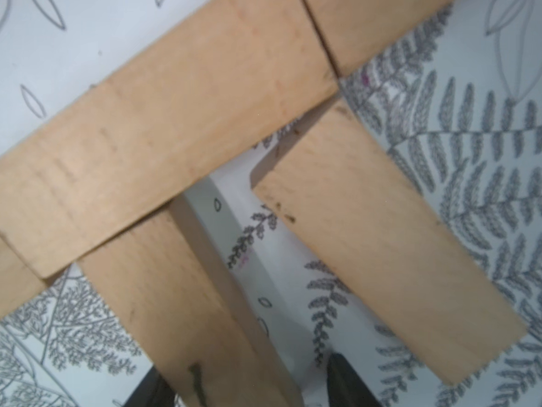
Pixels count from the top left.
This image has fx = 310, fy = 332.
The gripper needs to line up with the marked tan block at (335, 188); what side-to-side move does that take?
1.8cm right
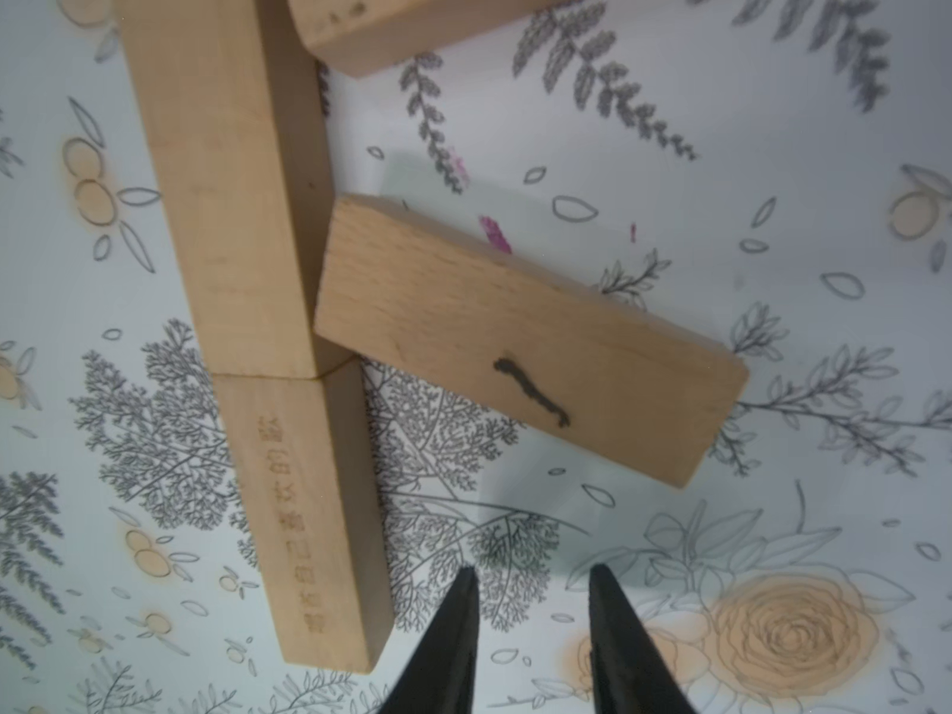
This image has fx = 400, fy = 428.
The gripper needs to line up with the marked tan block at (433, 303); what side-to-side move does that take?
1.7cm left
